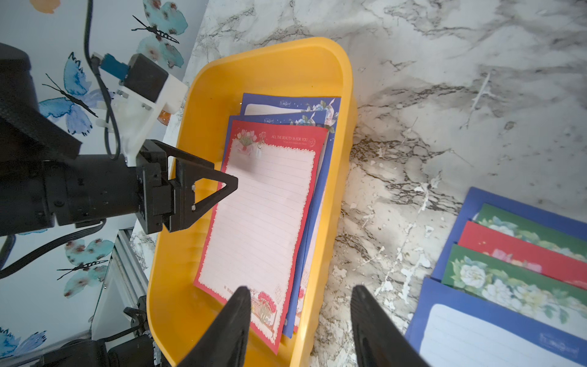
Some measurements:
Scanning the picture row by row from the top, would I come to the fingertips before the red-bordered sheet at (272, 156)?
no
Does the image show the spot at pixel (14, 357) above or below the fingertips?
below
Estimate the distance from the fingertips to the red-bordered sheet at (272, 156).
20.3 centimeters
